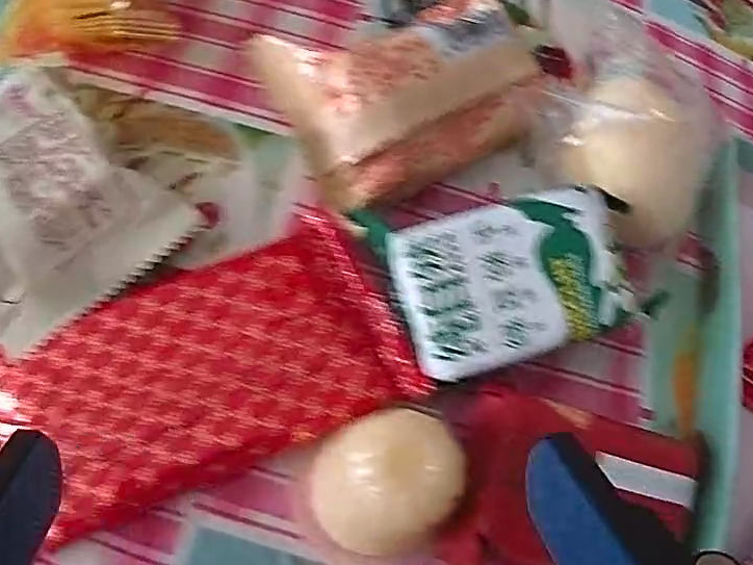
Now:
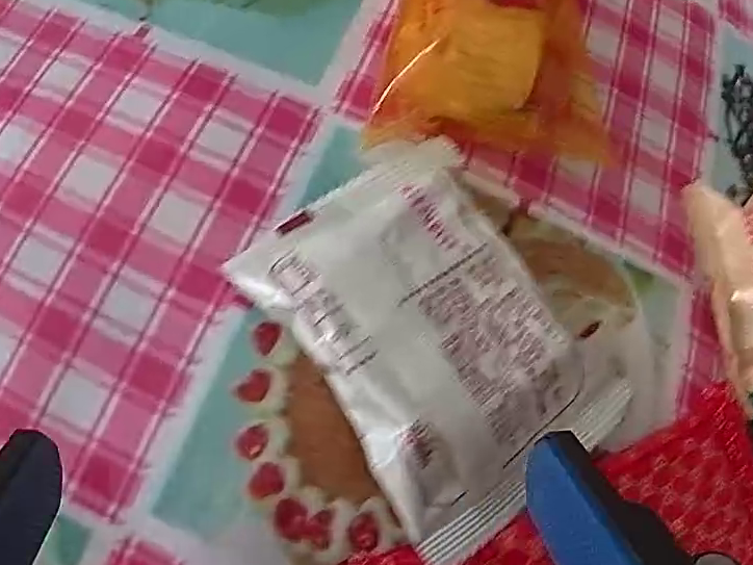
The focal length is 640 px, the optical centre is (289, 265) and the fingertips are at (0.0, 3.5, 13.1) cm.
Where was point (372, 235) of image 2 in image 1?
out of view
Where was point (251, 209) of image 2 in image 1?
out of view
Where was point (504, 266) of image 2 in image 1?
[70, 125]
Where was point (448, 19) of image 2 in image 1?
out of view
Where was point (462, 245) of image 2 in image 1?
[41, 115]
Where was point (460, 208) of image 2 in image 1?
[47, 91]
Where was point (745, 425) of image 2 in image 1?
[341, 240]
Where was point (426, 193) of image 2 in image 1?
[22, 85]
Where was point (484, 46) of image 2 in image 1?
out of view
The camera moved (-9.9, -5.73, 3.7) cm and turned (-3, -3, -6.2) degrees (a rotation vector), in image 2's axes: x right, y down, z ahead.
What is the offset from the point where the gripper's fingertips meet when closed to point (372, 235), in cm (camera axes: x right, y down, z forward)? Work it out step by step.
Same point in image 1: out of view, so can't triangulate
Depth by eye ≈ 14.1 cm
Right of the camera = (x - centre x) * depth / focal length = (372 - 289) * 14.1 / 640 = 1.8 cm
Down from the camera = (y - centre y) * depth / focal length = (235 - 265) * 14.1 / 640 = -0.7 cm
Offset = (right, down, depth) - fingertips = (1.8, -0.7, 14.1) - (0.0, 3.5, 13.1) = (1.8, -4.2, 1.0) cm
Between the fingers? no
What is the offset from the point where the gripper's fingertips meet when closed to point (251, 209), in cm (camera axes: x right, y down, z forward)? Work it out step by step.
Same point in image 1: out of view, so can't triangulate
Depth by eye ≈ 16.3 cm
Right of the camera = (x - centre x) * depth / focal length = (251 - 289) * 16.3 / 640 = -1.0 cm
Down from the camera = (y - centre y) * depth / focal length = (209 - 265) * 16.3 / 640 = -1.4 cm
Offset = (right, down, depth) - fingertips = (-1.0, -1.4, 16.3) - (0.0, 3.5, 13.1) = (-1.0, -4.9, 3.2) cm
Between the fingers? no
